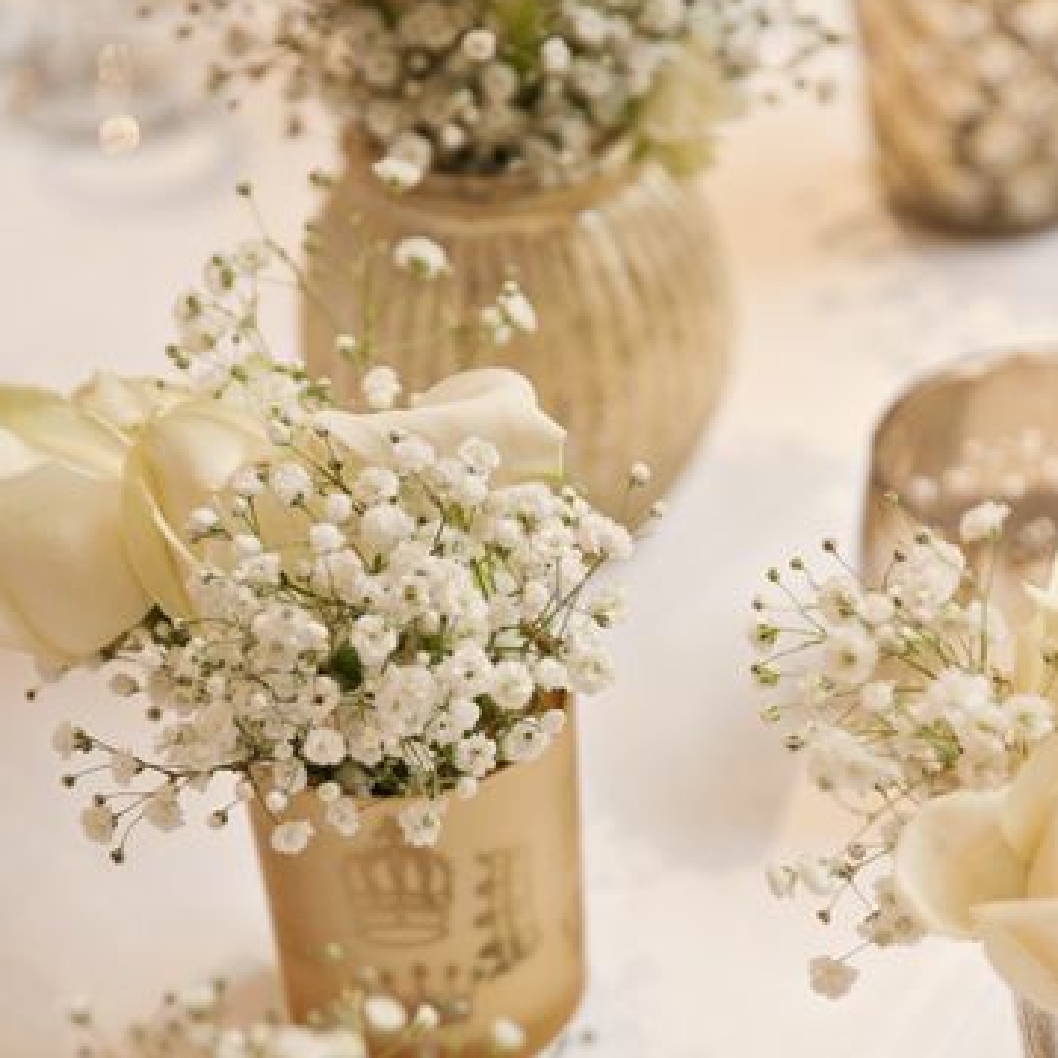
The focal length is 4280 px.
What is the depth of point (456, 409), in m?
0.831
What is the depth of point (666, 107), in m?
0.974
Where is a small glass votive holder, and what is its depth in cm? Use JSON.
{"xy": [1050, 453], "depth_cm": 105.8}
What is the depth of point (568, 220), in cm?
98.6
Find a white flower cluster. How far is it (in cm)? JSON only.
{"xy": [353, 607], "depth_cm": 81.9}
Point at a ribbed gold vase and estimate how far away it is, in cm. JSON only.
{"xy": [577, 288], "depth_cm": 98.9}
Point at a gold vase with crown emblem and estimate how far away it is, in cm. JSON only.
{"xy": [444, 911], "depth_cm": 88.5}
